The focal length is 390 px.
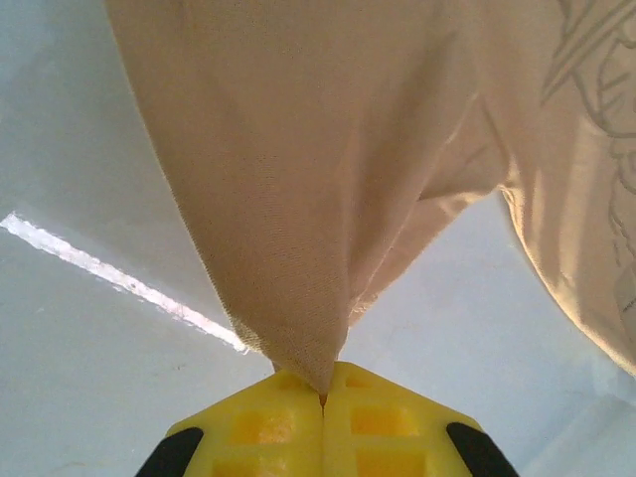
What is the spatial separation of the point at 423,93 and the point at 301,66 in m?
0.04

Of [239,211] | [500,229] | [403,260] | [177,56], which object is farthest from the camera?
[500,229]

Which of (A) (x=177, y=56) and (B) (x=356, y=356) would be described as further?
(B) (x=356, y=356)

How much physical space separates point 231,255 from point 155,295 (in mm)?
32

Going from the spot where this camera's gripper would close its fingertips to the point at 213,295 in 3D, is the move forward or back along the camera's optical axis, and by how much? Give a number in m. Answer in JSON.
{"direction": "forward", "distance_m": 0.047}

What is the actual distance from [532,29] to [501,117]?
3.2 cm

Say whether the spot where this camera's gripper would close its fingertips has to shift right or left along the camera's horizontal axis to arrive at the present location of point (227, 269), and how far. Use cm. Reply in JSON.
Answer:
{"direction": "left", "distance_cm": 3.1}

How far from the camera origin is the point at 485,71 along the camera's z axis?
14.2 cm

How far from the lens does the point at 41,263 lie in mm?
112

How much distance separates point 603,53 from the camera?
0.529 ft

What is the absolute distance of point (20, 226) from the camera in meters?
0.10

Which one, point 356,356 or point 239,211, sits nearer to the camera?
point 239,211

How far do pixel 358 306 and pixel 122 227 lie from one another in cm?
9.9

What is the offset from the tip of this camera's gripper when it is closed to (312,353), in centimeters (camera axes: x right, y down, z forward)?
(-0.3, -0.7, 0.0)

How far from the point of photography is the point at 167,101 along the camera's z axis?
0.10 meters

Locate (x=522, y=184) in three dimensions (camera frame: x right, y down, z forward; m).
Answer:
(0.093, -0.024, 0.177)

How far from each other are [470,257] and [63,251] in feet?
0.55

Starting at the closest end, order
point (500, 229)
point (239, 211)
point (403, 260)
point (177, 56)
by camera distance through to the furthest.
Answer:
point (177, 56)
point (239, 211)
point (403, 260)
point (500, 229)

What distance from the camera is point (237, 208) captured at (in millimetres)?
122

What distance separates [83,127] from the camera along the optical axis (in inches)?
3.98

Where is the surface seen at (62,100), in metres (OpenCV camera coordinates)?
(-0.064, -0.034, 0.097)

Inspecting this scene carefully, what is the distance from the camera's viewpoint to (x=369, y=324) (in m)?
0.18

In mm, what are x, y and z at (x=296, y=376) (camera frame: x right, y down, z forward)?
(-5, 29, 83)

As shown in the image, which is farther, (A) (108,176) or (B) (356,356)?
(B) (356,356)

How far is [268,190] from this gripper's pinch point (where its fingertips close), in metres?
0.06

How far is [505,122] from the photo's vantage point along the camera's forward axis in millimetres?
157

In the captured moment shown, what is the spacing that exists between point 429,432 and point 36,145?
111 millimetres
